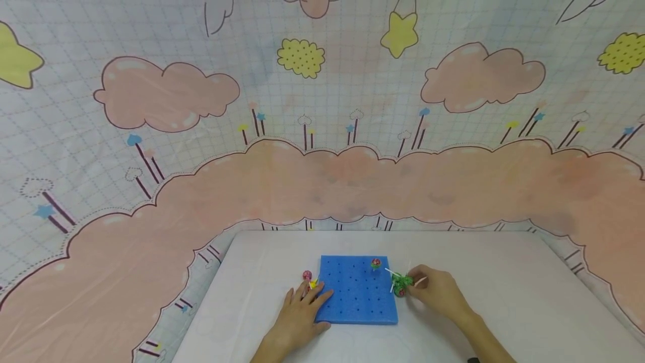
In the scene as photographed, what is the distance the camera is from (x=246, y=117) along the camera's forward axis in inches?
21.15

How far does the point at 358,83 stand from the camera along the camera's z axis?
483 millimetres

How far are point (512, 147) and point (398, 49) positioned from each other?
0.380m

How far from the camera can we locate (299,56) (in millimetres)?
463

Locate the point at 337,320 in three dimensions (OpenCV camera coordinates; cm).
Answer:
(2.0, 35.2, 55.4)

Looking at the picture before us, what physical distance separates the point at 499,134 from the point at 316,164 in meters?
0.437

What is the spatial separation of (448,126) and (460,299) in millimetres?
402

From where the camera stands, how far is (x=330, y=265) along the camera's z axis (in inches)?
27.11

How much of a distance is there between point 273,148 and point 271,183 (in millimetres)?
127

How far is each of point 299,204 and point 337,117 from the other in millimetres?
332

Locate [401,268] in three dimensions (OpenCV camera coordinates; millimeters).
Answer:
(198, 260, 654)

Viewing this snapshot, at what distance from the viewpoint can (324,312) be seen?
1.875 feet

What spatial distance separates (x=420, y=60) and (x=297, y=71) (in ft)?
0.783

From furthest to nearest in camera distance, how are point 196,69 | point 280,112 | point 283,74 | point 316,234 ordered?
point 316,234, point 280,112, point 283,74, point 196,69

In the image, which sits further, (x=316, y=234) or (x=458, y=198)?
(x=316, y=234)

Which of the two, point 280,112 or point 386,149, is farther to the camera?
point 386,149

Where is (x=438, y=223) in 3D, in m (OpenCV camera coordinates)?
(0.354, 0.148, 0.780)

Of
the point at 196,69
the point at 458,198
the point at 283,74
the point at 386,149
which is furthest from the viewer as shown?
the point at 458,198

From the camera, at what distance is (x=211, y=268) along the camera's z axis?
0.711 meters

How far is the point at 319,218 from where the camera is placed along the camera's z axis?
791mm

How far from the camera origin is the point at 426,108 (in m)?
0.520

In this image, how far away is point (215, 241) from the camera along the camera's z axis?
0.720m

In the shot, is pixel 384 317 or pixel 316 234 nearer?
pixel 384 317
